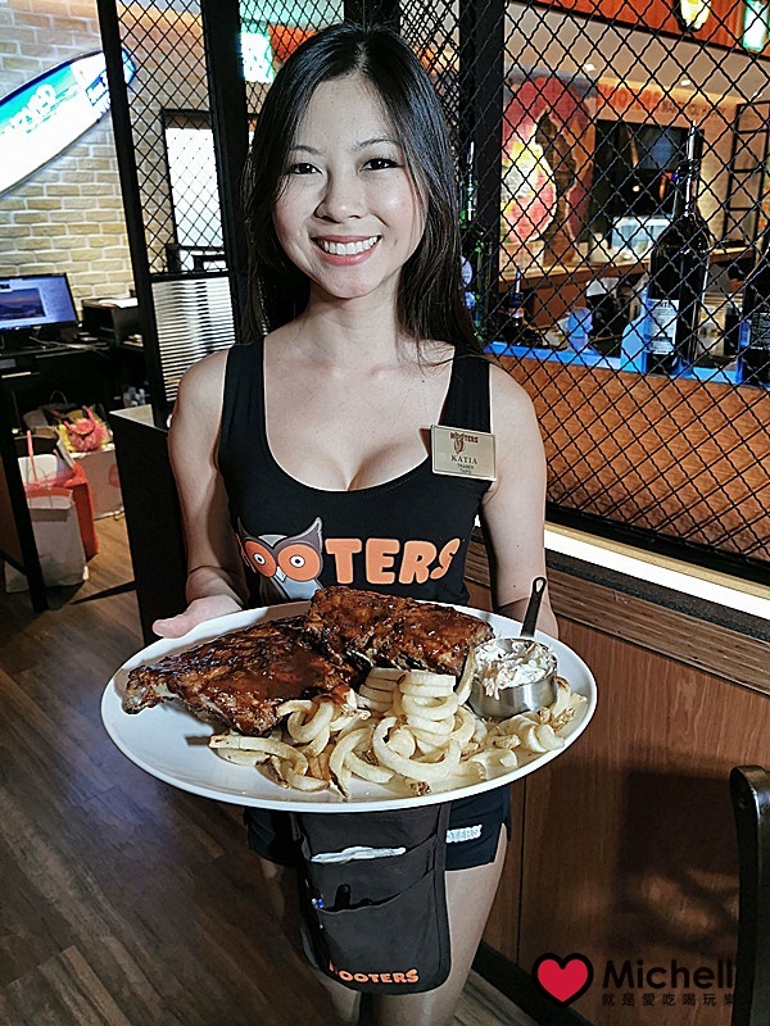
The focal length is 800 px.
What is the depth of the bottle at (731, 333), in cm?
277.0
